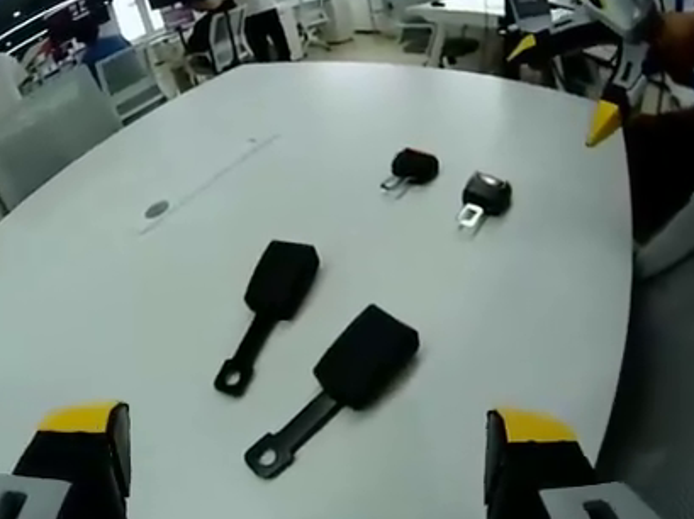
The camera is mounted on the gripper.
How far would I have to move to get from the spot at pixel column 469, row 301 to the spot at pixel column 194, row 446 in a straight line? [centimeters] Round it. roughly 26 centimeters
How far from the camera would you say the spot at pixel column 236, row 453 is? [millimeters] It's about 239 millimeters away.
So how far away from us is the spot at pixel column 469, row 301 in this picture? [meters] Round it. Maybe 0.31 meters.
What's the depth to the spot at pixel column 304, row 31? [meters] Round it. It's about 3.93 meters away.
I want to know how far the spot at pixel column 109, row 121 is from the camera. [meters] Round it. About 0.88 meters from the camera.
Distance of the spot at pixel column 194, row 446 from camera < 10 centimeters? no
